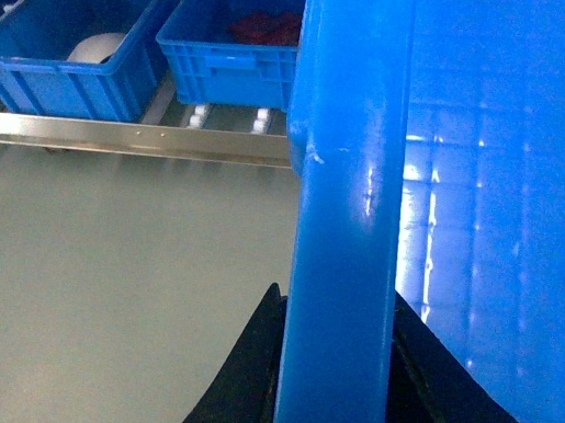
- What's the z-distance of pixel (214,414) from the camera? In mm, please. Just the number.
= 63
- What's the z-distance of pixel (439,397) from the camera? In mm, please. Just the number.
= 65
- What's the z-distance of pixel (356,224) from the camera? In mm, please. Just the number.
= 71
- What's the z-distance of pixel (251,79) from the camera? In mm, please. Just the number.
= 893
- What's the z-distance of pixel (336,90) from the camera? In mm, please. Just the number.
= 75
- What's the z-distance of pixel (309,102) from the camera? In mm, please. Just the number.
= 78
